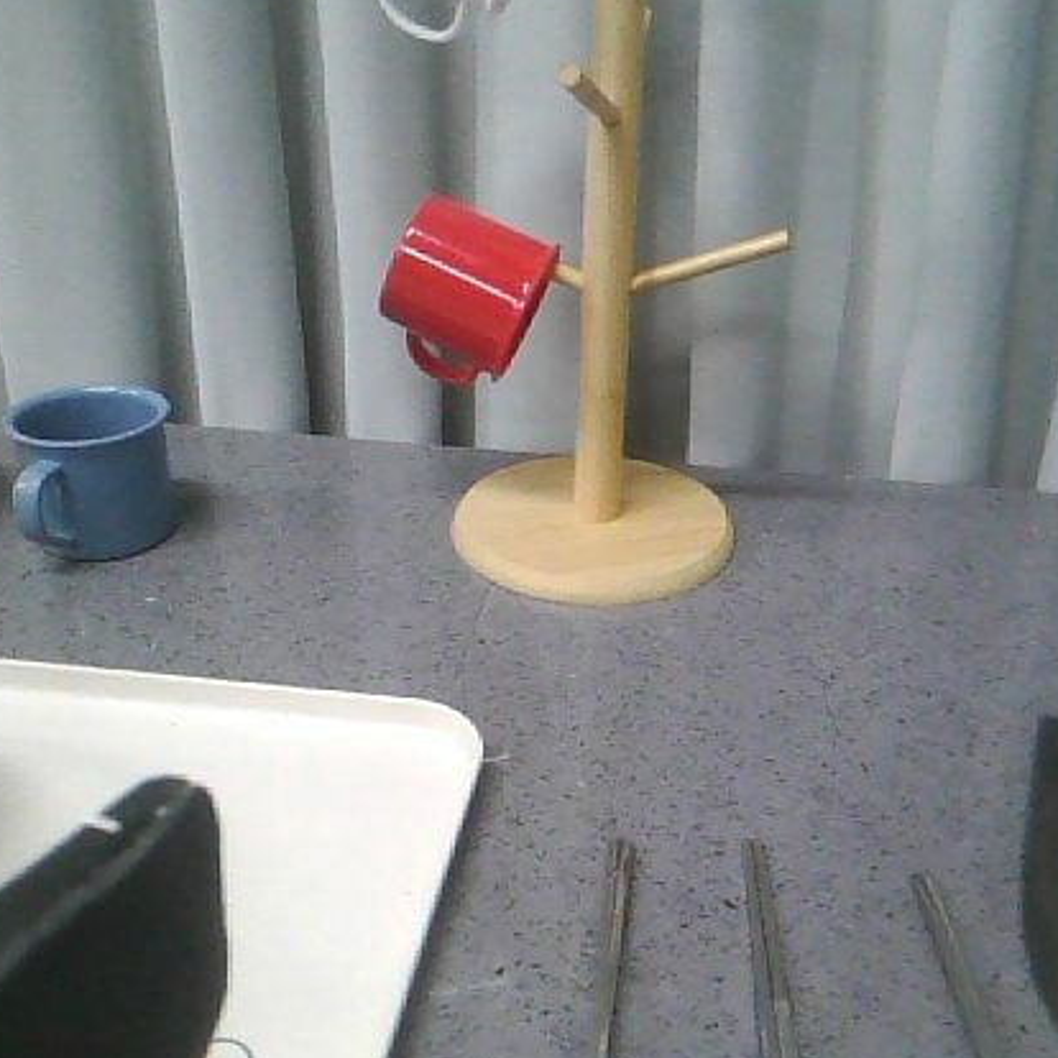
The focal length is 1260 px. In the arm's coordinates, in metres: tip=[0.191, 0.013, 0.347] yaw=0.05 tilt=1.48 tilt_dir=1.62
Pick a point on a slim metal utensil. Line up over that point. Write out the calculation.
Slim metal utensil: pixel (773, 995)
Where the gripper would land: below the image
Gap right in the image ~ 0.042 m
Gap up in the image ~ 0.204 m
Image right, in the arm's axes = (cos(yaw), sin(yaw)) = (cos(0.05), sin(0.05)) = (0.999, 0.050)
Image up, in the arm's axes = (-sin(yaw), cos(yaw)) = (-0.050, 0.999)
Move = gap right * image right + gap up * image up = 0.042 * (0.999, 0.050) + 0.204 * (-0.050, 0.999) = (0.032, 0.206) m
Goal = tip + move = (0.191, 0.013) + (0.032, 0.206) = (0.223, 0.219) m
Distance to move = sqrt(0.032**2 + 0.206**2) = 0.208 m
Lined up already (within 0.02 m)? 0.208 >= 0.02, so no
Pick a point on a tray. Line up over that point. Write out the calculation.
Tray: pixel (341, 790)
Where the gripper would land: below the image
Gap right in the image ~ -0.111 m
Gap up in the image ~ 0.293 m
Image right, in the arm's axes = (cos(yaw), sin(yaw)) = (cos(0.05), sin(0.05)) = (0.999, 0.050)
Image up, in the arm's axes = (-sin(yaw), cos(yaw)) = (-0.050, 0.999)
Move = gap right * image right + gap up * image up = -0.111 * (0.999, 0.050) + 0.293 * (-0.050, 0.999) = (-0.126, 0.287) m
Goal = tip + move = (0.191, 0.013) + (-0.126, 0.287) = (0.065, 0.300) m
Distance to move = sqrt((-0.126)**2 + 0.287**2) = 0.313 m
Lined up already (within 0.02 m)? 0.313 >= 0.02, so no
